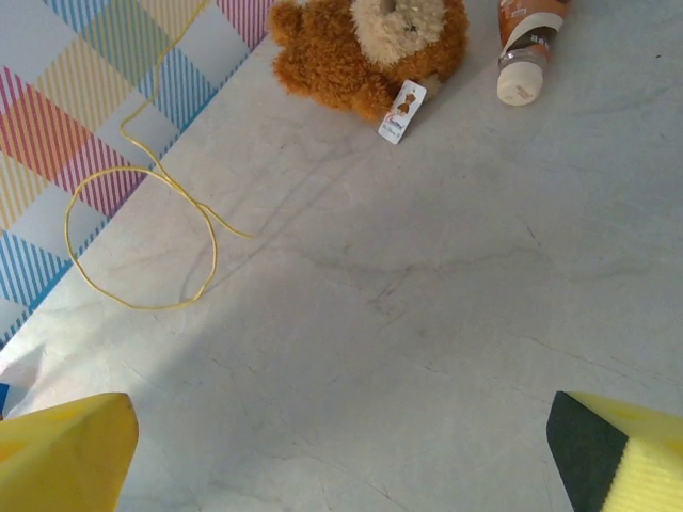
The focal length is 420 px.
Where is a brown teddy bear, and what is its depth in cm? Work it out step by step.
Location: (349, 56)
Edge pixels: (275, 60), (461, 60)
Apparent size = 461 - 275 = 186 px
Real size ≈ 17.7 cm
Distance from the camera = focal length · real size / apparent size = 420 · 17.7 / 186 = 40.0 cm
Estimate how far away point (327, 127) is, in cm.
45.2
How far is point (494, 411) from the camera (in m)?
0.243
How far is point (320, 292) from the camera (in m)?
0.347
